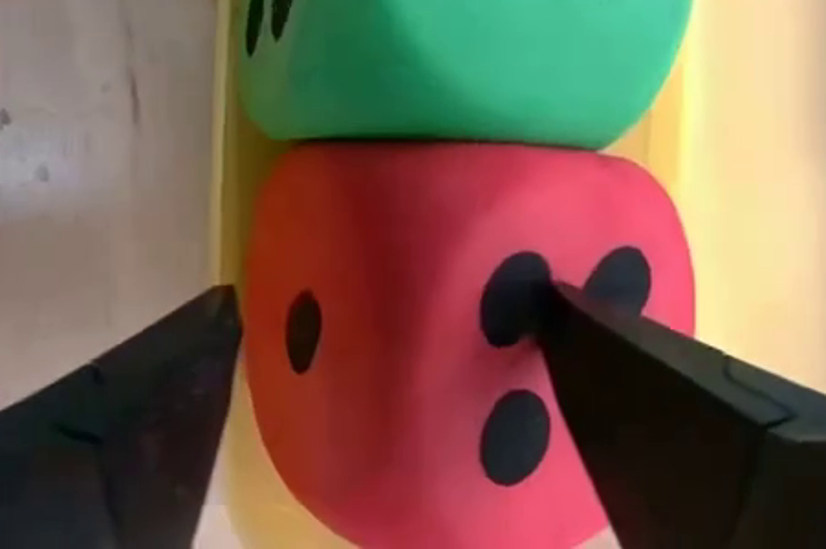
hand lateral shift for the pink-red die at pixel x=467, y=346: Right 0.009 m.
